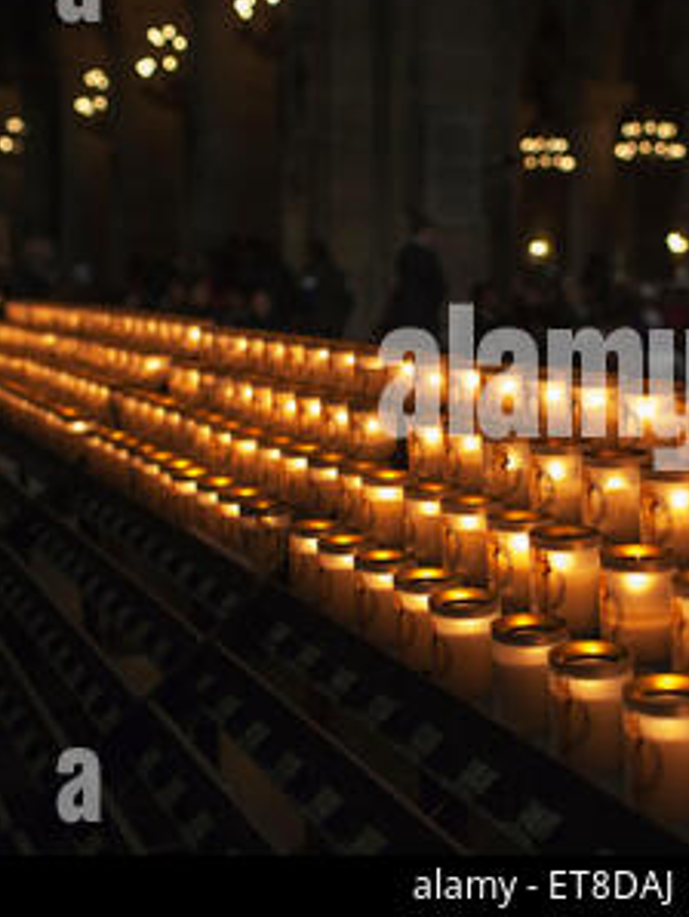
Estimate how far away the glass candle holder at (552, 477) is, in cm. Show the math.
Edge pixels: (557, 442), (558, 521)
Physical size ~ 16.2 cm
Apparent size = sqrt((558 - 557)**2 + (521 - 442)**2) = 79 px
Focal length ~ 1420 px
Depth = focal length * physical size / apparent size = 1420 * 16.2 / 79 = 291.2 cm
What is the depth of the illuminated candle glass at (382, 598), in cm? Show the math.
Edge pixels: (382, 546), (370, 641)
Physical size ~ 19.6 cm
Apparent size = sqrt((382 - 370)**2 + (641 - 546)**2) = 96 px
Depth = focal length * physical size / apparent size = 1420 * 19.6 / 96 = 289.9 cm
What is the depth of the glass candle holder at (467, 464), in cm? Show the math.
Edge pixels: (465, 433), (466, 488)
Physical size ~ 13.2 cm
Apparent size = sqrt((466 - 465)**2 + (488 - 433)**2) = 55 px
Depth = focal length * physical size / apparent size = 1420 * 13.2 / 55 = 340.8 cm
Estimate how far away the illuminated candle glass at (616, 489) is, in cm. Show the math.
Edge pixels: (612, 449), (612, 542)
Physical size ~ 18.1 cm
Apparent size = 542 - 449 = 93 px
Depth = focal length * physical size / apparent size = 1420 * 18.1 / 93 = 276.4 cm
